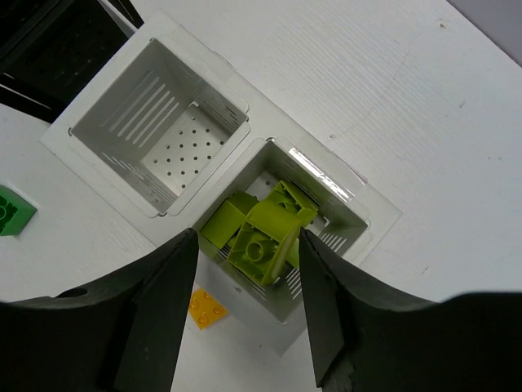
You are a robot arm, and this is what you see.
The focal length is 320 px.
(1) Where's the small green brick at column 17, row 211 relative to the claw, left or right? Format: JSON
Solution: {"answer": "left"}
